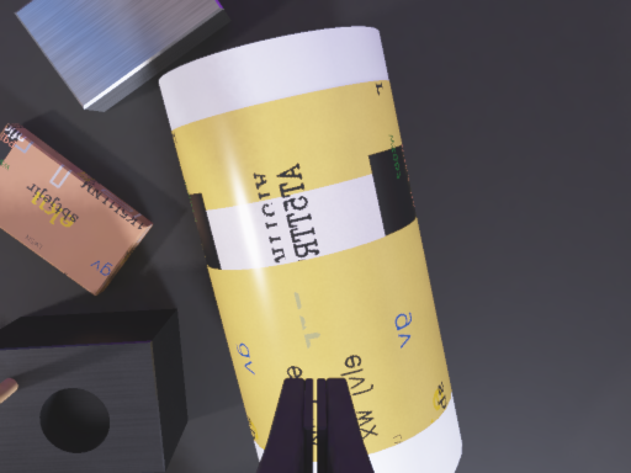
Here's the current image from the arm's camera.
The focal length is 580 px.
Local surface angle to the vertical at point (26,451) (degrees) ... 90
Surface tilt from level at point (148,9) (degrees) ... 0
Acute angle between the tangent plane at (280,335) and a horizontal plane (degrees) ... 24
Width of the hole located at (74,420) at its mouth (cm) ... 2.4
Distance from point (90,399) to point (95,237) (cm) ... 5.9
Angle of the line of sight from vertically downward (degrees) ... 10
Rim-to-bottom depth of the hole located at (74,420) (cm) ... 1.3
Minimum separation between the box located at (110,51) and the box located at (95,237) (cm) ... 2.3
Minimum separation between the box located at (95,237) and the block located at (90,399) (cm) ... 0.9
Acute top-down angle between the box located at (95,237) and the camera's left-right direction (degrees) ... 38
